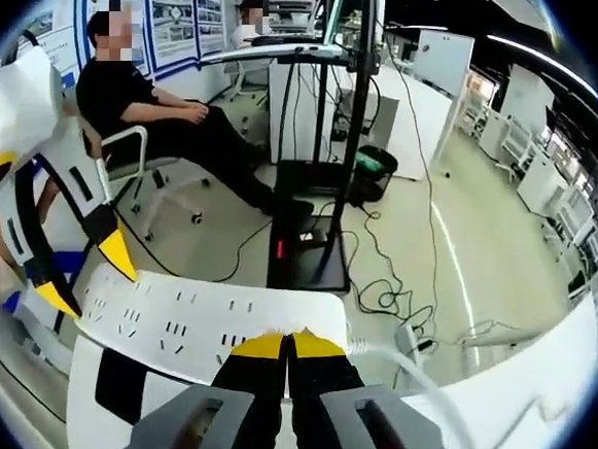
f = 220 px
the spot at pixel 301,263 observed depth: 96.5 centimetres
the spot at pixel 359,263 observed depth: 104.4 centimetres
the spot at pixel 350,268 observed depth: 102.4 centimetres
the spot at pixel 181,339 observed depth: 11.1 centimetres
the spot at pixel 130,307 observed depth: 11.9 centimetres
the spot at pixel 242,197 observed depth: 109.6 centimetres
